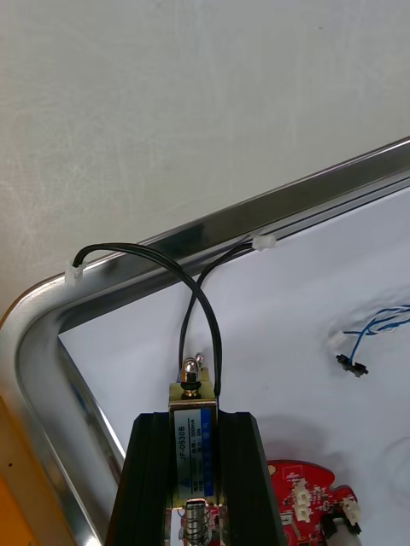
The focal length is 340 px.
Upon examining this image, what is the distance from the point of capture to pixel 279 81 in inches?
6.09

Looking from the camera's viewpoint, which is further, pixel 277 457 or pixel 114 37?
pixel 277 457

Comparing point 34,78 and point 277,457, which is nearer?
point 34,78

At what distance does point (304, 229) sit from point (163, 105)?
8.7 centimetres

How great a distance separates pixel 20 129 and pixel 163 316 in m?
0.108

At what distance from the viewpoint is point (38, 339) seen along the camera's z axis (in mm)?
144

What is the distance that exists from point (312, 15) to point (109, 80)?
97 mm

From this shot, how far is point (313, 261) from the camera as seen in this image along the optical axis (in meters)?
0.163

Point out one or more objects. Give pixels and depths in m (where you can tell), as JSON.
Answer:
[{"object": "looped black cable", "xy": [136, 252]}, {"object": "metal tray", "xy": [52, 324], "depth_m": 0.150}, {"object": "round red circuit board", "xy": [311, 498], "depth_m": 0.167}]

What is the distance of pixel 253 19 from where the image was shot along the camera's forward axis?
15.0cm

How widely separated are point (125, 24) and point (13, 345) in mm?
146

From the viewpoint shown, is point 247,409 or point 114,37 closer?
point 114,37

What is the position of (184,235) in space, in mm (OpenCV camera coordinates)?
(-5, -11, 130)

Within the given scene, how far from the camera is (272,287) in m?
0.163

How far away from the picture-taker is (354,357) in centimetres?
17.1

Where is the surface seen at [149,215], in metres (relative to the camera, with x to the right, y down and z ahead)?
(-0.022, -0.023, 0.159)

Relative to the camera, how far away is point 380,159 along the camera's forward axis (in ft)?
0.425

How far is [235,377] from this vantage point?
0.553 ft
